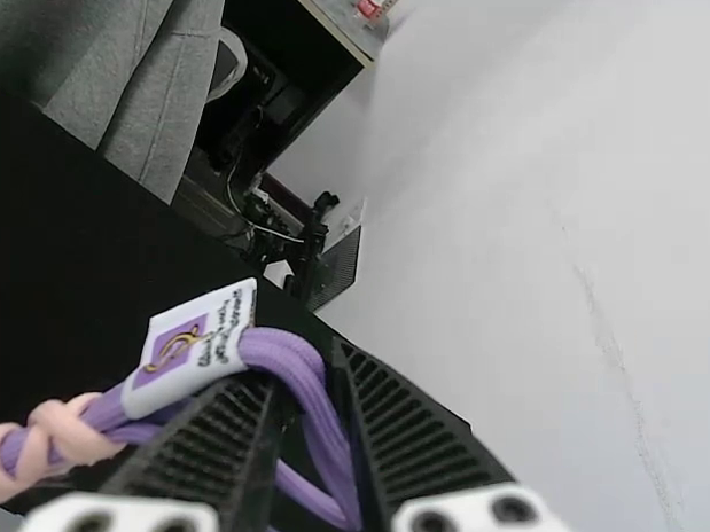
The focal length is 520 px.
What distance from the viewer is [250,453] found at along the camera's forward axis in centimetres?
8.9

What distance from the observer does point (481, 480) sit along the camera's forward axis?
0.271 ft

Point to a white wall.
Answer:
[544, 161]

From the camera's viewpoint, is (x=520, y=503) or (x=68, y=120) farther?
(x=68, y=120)

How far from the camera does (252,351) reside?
0.355 ft

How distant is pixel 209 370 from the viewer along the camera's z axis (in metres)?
0.11

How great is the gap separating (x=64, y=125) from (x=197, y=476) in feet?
2.04

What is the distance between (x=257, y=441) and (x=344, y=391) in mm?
22

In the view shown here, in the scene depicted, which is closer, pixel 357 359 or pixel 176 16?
pixel 357 359

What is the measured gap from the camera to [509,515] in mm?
74

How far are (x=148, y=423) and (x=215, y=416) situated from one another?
34 millimetres

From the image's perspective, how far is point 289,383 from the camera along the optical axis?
0.11m

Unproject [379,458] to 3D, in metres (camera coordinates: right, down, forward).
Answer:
(0.004, 0.033, 0.088)

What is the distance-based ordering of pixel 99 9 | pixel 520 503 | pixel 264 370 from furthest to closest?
pixel 99 9 > pixel 264 370 > pixel 520 503

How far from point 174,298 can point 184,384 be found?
0.40 metres

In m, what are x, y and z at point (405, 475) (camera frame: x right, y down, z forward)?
(0.008, 0.034, 0.084)

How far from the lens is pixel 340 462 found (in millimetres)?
113

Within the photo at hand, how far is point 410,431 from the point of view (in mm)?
92
